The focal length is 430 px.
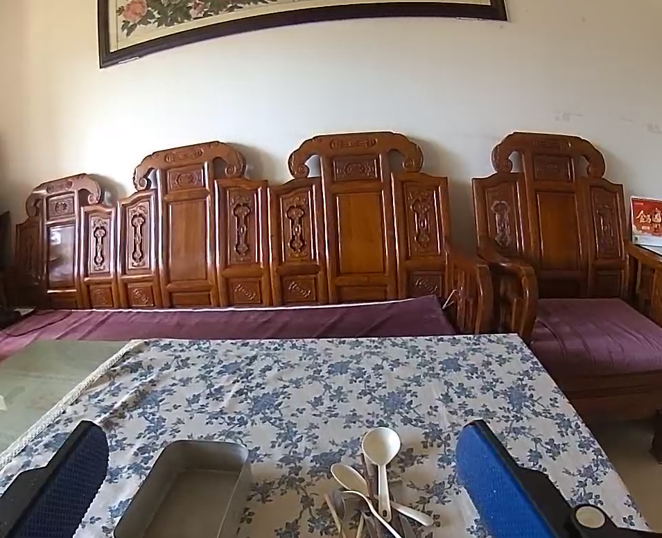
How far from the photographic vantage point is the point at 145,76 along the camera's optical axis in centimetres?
167.2

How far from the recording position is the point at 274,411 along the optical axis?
2.312ft

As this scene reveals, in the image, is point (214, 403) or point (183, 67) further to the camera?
point (183, 67)

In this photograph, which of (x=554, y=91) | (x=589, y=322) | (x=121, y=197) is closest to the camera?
(x=589, y=322)

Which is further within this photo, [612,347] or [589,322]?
[589,322]

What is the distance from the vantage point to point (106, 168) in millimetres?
1781

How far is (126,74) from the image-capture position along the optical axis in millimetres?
1676

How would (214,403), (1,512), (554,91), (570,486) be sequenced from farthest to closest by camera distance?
(554,91) > (214,403) > (570,486) > (1,512)

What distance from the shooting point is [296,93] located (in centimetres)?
164.9

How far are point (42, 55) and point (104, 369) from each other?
6.137 feet

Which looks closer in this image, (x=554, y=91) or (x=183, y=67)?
(x=554, y=91)

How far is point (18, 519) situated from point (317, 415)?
66.5 centimetres

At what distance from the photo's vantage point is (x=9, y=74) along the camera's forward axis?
1694 mm

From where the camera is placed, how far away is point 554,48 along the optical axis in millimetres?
1478

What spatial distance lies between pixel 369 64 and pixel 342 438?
1.469 meters

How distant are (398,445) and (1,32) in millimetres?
2784

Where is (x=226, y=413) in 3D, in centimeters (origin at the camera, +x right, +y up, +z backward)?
(-17.9, -25.0, -69.5)

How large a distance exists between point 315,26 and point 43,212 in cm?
158.0

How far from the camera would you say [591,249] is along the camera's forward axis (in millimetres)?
1521

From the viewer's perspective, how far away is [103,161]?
177.6cm

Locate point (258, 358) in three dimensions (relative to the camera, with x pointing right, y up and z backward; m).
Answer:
(-0.161, -0.198, -0.927)

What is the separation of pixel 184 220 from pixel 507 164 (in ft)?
4.410

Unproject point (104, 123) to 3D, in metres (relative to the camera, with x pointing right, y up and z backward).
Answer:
(-1.043, 0.714, -1.733)
